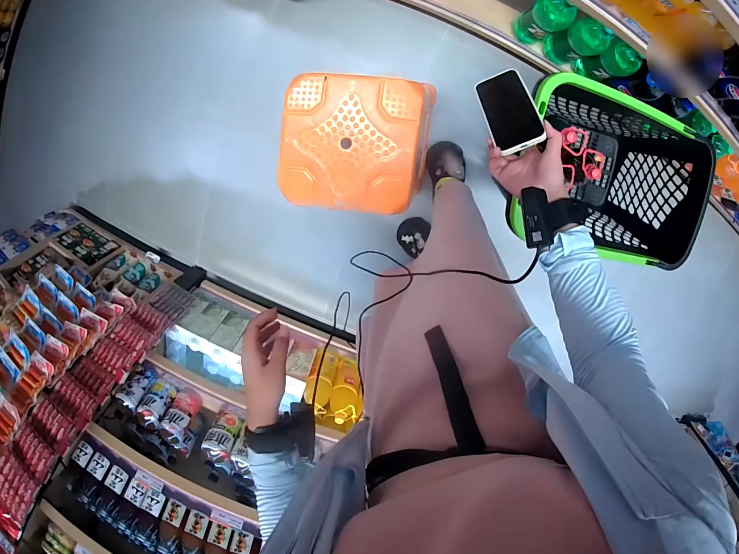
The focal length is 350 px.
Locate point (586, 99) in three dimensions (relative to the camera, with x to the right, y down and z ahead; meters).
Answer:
(0.496, -0.421, 0.623)

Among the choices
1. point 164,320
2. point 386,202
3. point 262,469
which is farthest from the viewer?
point 164,320

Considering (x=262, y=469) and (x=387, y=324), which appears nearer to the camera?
(x=262, y=469)

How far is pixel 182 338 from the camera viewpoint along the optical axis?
3.620 feet

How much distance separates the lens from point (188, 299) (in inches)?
46.61

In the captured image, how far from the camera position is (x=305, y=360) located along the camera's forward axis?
1.207 metres

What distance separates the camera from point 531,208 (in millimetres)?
364

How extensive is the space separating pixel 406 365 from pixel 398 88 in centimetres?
52.9

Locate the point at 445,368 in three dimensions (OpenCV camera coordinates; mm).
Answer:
(112, 141, 512)

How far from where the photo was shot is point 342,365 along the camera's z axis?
128.9cm

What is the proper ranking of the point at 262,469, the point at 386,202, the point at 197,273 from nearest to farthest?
the point at 262,469 < the point at 386,202 < the point at 197,273

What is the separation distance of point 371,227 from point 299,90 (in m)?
0.656

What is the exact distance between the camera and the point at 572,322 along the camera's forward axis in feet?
1.132

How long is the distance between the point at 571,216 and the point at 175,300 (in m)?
1.216

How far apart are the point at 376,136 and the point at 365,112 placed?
0.182ft

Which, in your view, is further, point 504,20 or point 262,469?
point 504,20

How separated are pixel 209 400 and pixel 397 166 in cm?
94.0

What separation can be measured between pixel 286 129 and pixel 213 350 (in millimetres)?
813

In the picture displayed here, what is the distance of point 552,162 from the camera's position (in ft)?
1.291

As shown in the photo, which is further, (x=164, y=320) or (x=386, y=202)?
(x=164, y=320)

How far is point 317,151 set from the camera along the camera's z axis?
2.234 ft

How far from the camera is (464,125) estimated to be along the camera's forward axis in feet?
3.422

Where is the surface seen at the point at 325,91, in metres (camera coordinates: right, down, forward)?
(-0.101, -0.367, 0.627)
